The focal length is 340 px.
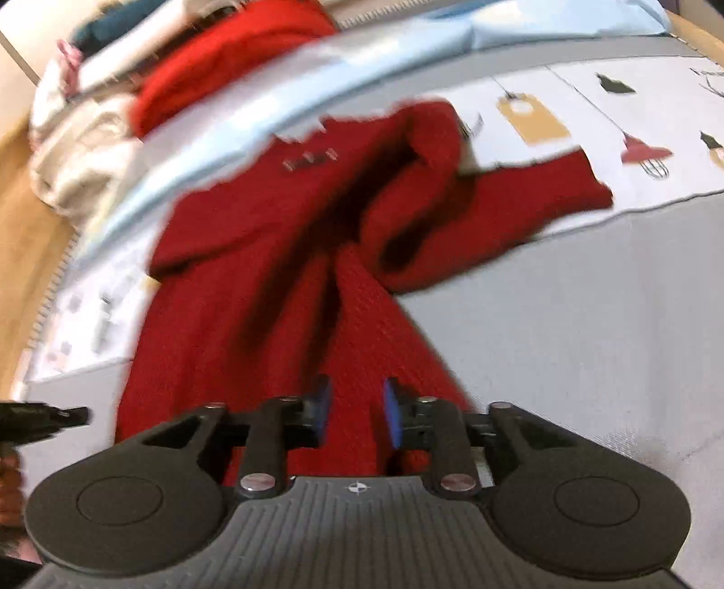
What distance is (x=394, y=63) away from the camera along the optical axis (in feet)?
1.728

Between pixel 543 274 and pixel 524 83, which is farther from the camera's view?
pixel 524 83

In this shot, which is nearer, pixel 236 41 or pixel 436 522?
pixel 436 522

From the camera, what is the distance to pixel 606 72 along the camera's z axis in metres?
0.336

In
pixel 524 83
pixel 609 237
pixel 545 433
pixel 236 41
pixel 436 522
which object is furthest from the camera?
pixel 236 41

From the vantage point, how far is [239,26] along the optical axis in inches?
22.48

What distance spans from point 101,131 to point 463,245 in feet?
3.579

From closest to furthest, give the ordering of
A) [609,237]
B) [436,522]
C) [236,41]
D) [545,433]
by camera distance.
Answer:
1. [436,522]
2. [545,433]
3. [609,237]
4. [236,41]

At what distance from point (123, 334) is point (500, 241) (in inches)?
22.47

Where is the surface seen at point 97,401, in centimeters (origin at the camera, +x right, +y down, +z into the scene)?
(-44.5, 17.6, 42.3)

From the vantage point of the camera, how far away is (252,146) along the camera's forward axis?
0.614 m

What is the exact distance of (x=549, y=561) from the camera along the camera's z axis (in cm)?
3.3

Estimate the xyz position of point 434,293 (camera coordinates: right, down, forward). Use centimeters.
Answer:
(6.0, -0.1, 27.8)

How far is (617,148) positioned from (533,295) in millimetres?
221

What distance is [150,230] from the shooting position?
2.079 ft

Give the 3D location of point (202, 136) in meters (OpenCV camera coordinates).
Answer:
(-0.396, -0.398, 0.718)

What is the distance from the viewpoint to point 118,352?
0.455 m

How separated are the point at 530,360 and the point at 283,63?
30.12 inches

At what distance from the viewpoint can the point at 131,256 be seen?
24.40 inches

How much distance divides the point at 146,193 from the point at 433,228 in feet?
2.568

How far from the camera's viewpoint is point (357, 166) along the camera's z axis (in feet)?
0.901

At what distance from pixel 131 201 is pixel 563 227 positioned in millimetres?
958
